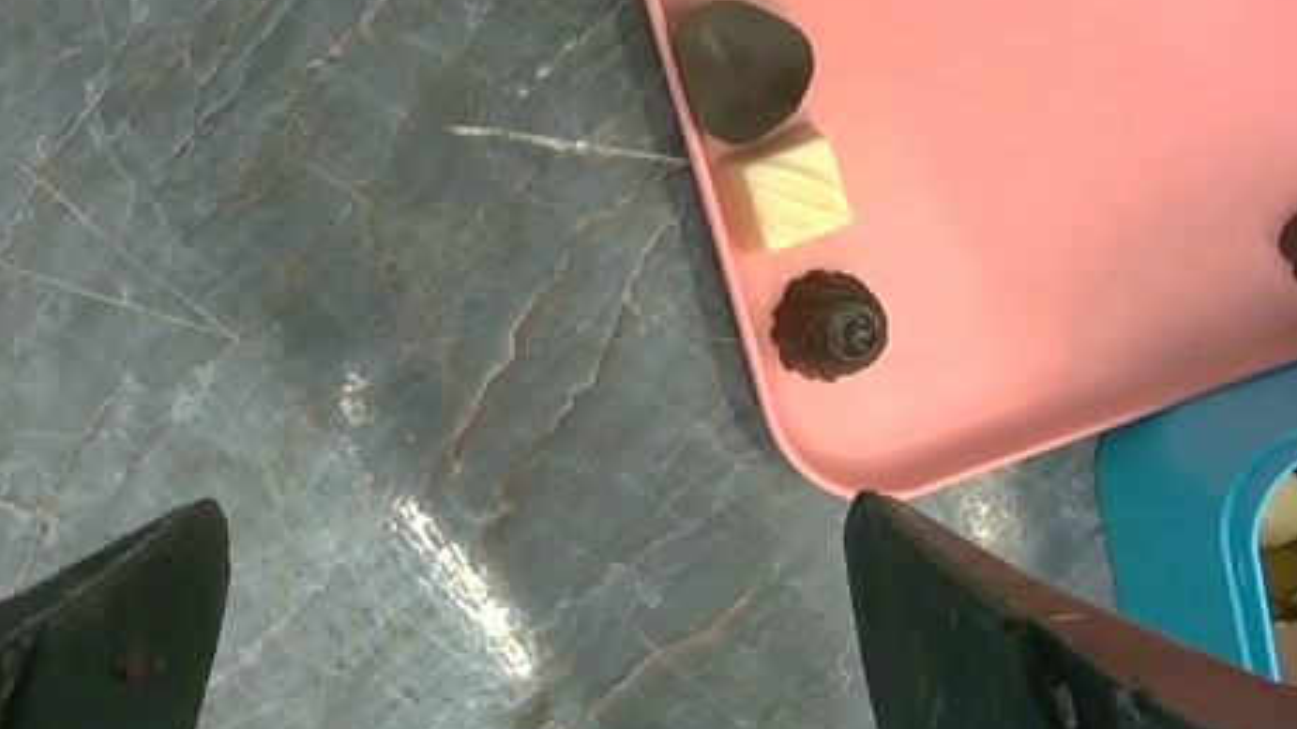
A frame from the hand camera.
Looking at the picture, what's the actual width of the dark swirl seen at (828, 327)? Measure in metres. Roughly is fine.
~0.03 metres

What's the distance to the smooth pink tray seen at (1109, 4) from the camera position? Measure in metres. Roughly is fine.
~0.29 metres

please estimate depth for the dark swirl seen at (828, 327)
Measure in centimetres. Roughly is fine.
~28 centimetres

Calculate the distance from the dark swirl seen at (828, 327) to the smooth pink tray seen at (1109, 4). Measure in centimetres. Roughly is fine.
~11 centimetres

